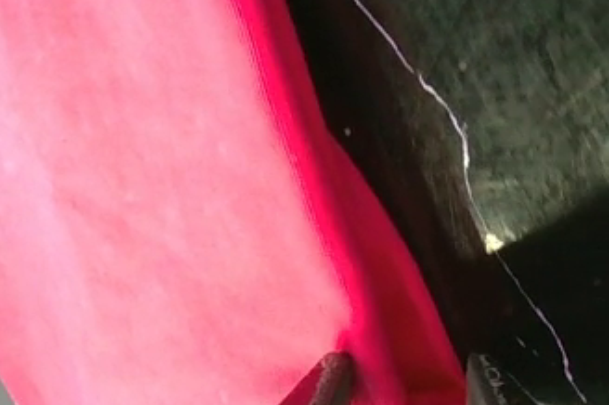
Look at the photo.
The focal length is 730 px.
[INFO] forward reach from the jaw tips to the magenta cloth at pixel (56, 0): 0.08 m.
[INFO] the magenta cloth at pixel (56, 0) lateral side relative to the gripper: Left.
